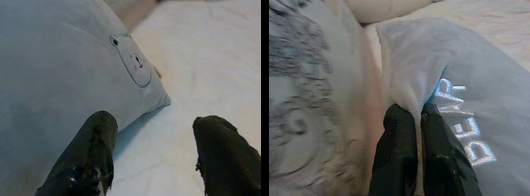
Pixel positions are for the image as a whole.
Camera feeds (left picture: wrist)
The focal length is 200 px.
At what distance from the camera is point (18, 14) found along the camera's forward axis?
189mm

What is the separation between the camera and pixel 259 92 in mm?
328

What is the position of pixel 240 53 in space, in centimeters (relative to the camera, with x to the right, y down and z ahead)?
(24.5, -9.8, 43.2)

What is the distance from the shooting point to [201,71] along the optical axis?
0.399 metres

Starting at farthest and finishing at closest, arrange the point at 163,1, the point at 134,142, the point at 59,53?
the point at 163,1 > the point at 134,142 > the point at 59,53

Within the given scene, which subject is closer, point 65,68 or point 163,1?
point 65,68

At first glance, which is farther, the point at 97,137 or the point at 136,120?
the point at 136,120

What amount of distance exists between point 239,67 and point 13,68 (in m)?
0.389

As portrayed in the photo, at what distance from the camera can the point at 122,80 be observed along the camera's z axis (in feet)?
0.890

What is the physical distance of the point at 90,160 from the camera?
65mm

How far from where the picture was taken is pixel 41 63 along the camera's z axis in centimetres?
18.5

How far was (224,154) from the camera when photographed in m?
0.067

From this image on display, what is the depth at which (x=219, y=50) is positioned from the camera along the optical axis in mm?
454

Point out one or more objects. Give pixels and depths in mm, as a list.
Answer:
- grey pillow (41,76): 182 mm

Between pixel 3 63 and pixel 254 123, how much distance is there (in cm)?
31.3

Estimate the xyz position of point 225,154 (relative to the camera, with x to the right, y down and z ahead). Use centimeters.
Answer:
(3.3, 2.0, 6.7)

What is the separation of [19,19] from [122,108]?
149 mm
